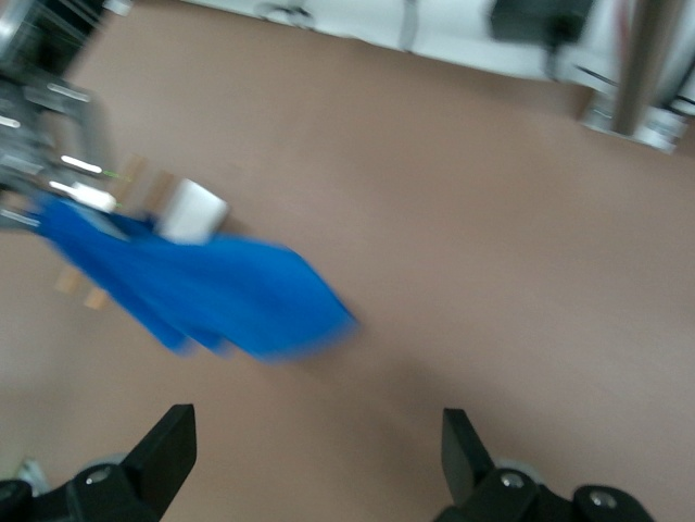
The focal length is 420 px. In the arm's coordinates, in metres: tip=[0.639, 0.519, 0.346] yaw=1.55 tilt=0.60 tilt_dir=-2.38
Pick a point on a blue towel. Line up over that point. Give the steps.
Blue towel: at (185, 296)
Going straight down, the gripper lands at: (476, 396)
Error right in the picture ≈ -0.139 m
Error up in the picture ≈ 0.073 m
Picture right, in the arm's axes = (cos(yaw), sin(yaw)) = (cos(1.55), sin(1.55)) = (0.021, 1.000)
Picture up, in the arm's axes = (-sin(yaw), cos(yaw)) = (-1.000, 0.021)
Move = error right × picture right + error up × picture up = -0.139 × (0.021, 1.000) + 0.073 × (-1.000, 0.021) = (-0.076, -0.137) m
New position = tip + move = (0.639, 0.519) + (-0.076, -0.137) = (0.563, 0.382) m
Length of the move = √((-0.076)² + (-0.137)²) = 0.157 m
Lined up already (within 0.02 m)? 0.157 ≥ 0.02, so no
